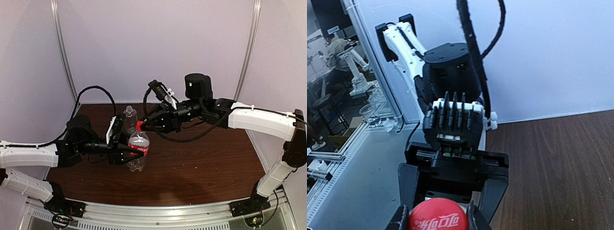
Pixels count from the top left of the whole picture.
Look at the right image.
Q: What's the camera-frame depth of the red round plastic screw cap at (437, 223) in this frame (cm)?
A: 7.9 cm
